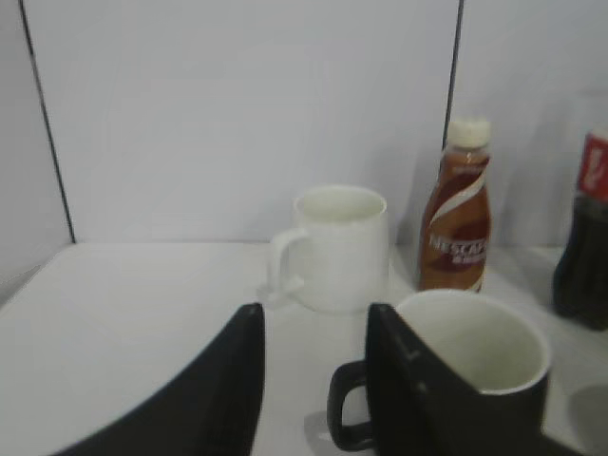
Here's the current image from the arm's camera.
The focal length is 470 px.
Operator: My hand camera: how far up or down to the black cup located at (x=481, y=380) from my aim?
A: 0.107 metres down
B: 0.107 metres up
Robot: A
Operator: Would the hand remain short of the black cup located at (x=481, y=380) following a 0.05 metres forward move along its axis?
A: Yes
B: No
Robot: A
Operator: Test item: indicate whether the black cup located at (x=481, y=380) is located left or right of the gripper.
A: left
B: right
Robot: B
